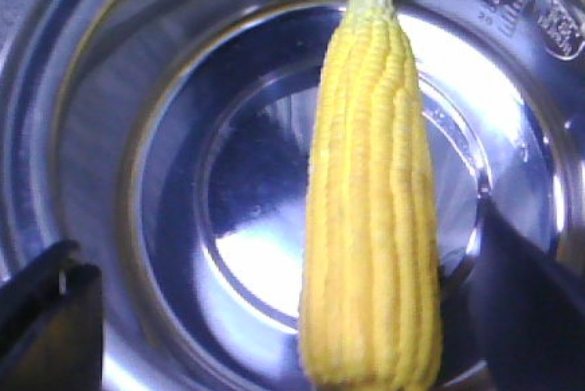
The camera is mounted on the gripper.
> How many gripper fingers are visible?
Two gripper fingers are visible.
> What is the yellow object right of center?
It is an ear of corn.
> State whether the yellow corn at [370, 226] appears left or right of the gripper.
right
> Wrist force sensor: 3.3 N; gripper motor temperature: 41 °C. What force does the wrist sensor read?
The wrist force sensor reads 3.3 N.
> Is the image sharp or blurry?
Blurry
